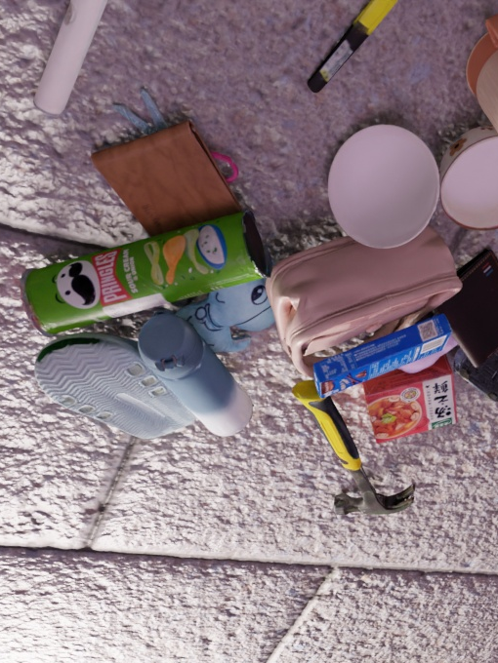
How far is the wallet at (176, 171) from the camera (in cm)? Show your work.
Endpoints: (91, 155), (241, 209)
True size ≈ 15.1 cm
Size in pixels = √((241 − 91)² + (209 − 155)²) = 159 px
Focal length ≈ 900 px
Depth = focal length × true size / size in pixels = 900 × 15.1 / 159 = 85.5 cm
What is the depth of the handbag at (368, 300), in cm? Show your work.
Endpoints: (278, 333), (444, 240)
True size ≈ 21.1 cm
Size in pixels = √((444 − 278)² + (333 − 240)²) = 190 px
Depth = focal length × true size / size in pixels = 900 × 21.1 / 190 = 99.9 cm
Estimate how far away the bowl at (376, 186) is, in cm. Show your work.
Endpoints: (383, 124), (383, 249)
True size ≈ 12.4 cm
Size in pixels = 249 − 124 = 125 px
Depth = focal length × true size / size in pixels = 900 × 12.4 / 125 = 89.3 cm
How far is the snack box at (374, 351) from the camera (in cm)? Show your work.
Endpoints: (314, 380), (451, 329)
True size ≈ 16.5 cm
Size in pixels = √((451 − 314)² + (380 − 329)²) = 146 px
Depth = focal length × true size / size in pixels = 900 × 16.5 / 146 = 101.7 cm
